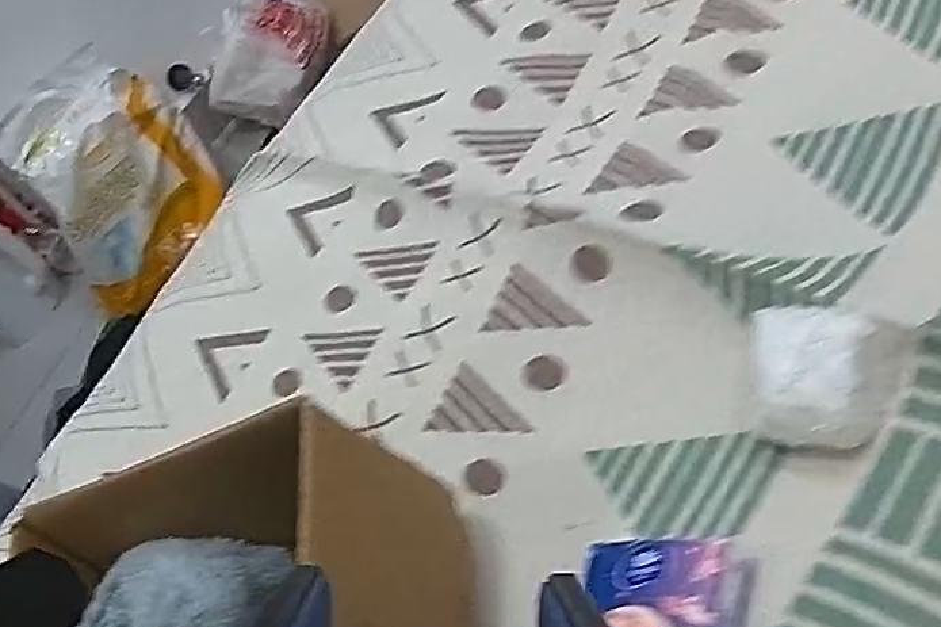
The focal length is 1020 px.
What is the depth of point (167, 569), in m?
0.336
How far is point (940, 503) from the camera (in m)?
0.266
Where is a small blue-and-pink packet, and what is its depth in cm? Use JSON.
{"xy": [668, 588], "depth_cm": 28.2}
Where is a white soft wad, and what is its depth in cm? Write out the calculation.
Pixel: (817, 378)
Endpoints: (824, 453), (835, 307)
Apparent size = √((835 - 824)² + (453 - 307)²) = 146 px
Real size ≈ 4.4 cm
Depth = focal length × real size / apparent size = 1020 × 4.4 / 146 = 30.7 cm
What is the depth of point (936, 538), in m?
0.262
